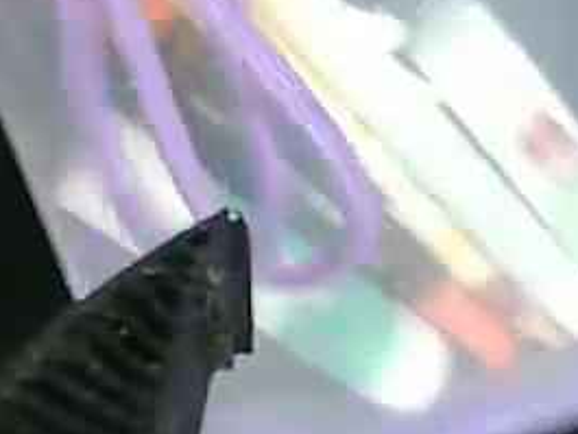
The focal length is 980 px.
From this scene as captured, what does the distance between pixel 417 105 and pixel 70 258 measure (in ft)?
0.242

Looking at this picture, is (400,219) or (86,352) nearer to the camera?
(86,352)

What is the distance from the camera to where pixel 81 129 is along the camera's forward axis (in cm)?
18.5

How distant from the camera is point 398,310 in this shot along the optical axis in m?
0.205

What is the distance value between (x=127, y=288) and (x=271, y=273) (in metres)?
0.085

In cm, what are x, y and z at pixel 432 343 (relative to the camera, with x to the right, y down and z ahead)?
(3.1, 2.7, 21.0)

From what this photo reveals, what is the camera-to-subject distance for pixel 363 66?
18.1 cm

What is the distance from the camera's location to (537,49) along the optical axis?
0.180 metres

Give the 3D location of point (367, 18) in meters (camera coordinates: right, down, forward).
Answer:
(0.014, -0.036, 0.176)

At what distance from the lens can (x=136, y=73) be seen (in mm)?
180

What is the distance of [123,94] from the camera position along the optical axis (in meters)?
0.182

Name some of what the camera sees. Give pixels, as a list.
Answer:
- looped purple cord (142,77)

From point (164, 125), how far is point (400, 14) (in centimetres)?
4.8

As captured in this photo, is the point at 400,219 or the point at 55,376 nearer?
the point at 55,376

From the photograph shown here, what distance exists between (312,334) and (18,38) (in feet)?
0.272

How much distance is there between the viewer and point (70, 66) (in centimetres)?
17.9

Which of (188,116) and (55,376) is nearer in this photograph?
(55,376)

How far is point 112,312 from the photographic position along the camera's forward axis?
11.2cm
